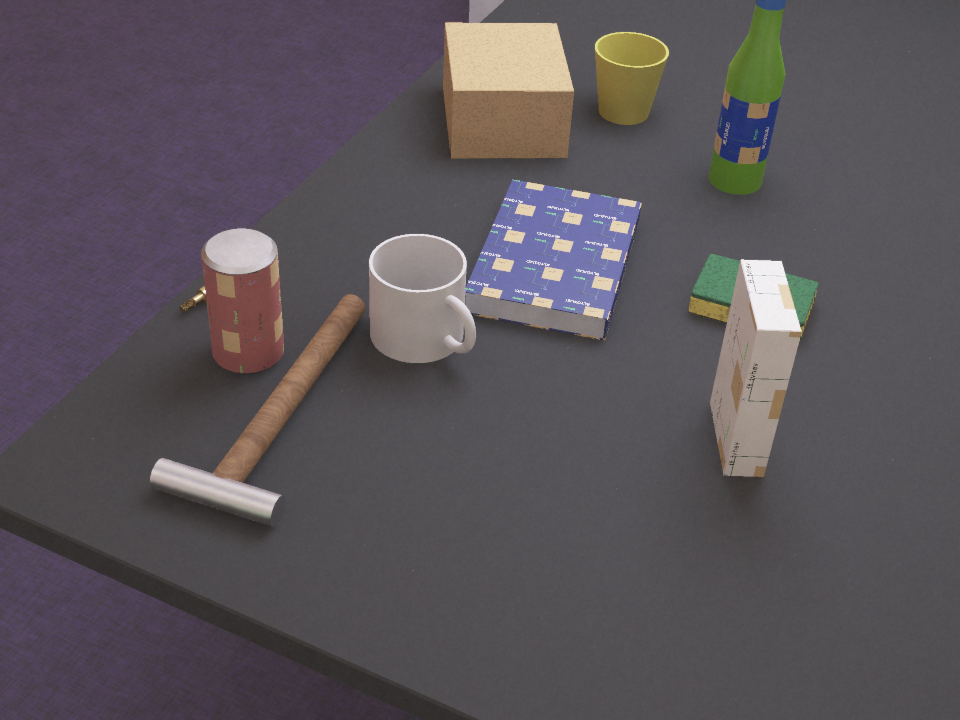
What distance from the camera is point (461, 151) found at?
4.958 feet

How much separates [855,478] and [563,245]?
0.380m

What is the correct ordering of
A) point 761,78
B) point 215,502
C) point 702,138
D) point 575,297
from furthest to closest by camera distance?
1. point 702,138
2. point 761,78
3. point 575,297
4. point 215,502

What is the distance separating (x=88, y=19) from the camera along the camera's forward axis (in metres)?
3.157

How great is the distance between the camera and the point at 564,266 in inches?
52.22

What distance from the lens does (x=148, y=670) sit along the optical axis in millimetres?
1776

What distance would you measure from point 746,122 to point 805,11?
1.643 ft

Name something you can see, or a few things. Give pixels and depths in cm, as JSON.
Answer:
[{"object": "bottle", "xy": [750, 104], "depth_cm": 141.4}, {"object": "mug", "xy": [419, 312], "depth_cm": 120.7}]

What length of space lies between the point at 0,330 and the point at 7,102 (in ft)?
2.561

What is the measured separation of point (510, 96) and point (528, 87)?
2.3 cm

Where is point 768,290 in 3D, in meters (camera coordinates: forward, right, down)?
(1.084, 0.234, -0.056)

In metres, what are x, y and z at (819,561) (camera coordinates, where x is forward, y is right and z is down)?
(1.083, 0.276, 0.164)

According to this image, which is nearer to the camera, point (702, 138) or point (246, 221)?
point (702, 138)

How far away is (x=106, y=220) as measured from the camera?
254.6cm

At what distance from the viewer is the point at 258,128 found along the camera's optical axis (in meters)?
2.821

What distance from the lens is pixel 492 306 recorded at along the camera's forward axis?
50.94 inches

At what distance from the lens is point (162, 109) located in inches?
112.69

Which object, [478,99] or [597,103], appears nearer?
[478,99]
